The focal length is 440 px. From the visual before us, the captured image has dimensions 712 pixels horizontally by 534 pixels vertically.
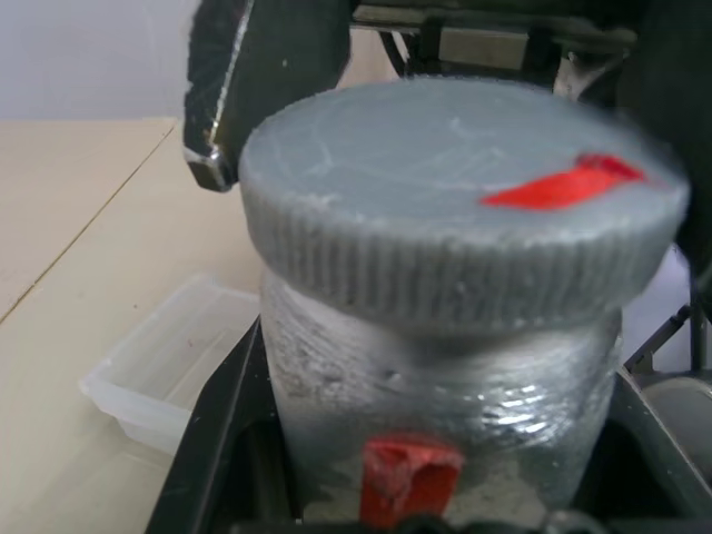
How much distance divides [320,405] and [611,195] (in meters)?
0.045

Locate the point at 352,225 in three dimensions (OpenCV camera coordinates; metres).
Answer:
(-0.001, -0.005, 0.052)

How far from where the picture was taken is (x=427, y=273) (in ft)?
0.169

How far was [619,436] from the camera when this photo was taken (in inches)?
2.41

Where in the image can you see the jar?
(446, 389)

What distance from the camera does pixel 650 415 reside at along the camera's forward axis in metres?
0.062

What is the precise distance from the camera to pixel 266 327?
2.39 inches

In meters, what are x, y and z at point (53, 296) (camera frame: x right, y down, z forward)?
(-0.223, 0.021, 0.317)

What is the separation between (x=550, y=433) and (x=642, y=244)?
2.6 centimetres

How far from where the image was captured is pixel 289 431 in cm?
6.1

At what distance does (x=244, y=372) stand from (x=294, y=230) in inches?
1.00

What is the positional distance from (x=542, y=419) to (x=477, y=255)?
0.024m

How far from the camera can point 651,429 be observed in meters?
0.060

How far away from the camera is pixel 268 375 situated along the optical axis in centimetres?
6.7

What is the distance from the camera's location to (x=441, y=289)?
5.2 centimetres
